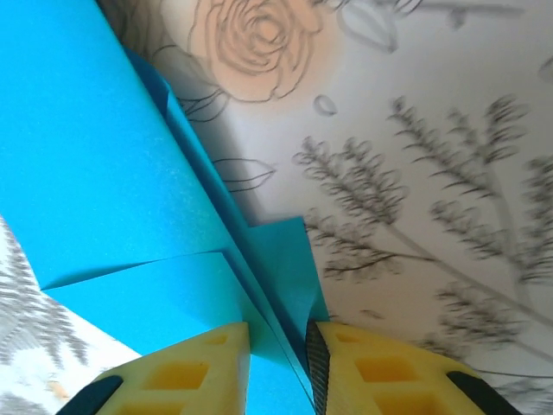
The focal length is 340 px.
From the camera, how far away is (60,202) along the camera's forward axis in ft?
0.333

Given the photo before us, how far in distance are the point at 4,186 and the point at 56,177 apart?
2.6cm

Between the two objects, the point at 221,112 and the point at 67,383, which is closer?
the point at 221,112

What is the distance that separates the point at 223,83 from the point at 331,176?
0.031 metres

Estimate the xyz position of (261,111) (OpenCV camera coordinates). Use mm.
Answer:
(-4, -21, 72)

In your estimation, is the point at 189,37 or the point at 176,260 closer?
the point at 189,37

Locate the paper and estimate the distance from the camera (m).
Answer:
(112, 156), 0.086 m

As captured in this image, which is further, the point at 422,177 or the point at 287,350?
the point at 287,350

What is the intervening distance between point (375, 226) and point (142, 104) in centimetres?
5.9

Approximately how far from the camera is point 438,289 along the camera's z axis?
0.244 ft

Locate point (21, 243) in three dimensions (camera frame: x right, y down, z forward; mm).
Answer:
(-91, 13, 118)

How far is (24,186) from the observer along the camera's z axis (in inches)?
4.10

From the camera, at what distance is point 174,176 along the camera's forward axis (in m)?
0.082

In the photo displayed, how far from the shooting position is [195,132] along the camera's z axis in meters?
0.078

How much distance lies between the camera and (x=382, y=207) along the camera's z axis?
7.1 cm

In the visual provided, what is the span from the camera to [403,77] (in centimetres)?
6.1

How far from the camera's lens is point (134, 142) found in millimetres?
82

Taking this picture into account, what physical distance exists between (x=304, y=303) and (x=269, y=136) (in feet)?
0.141
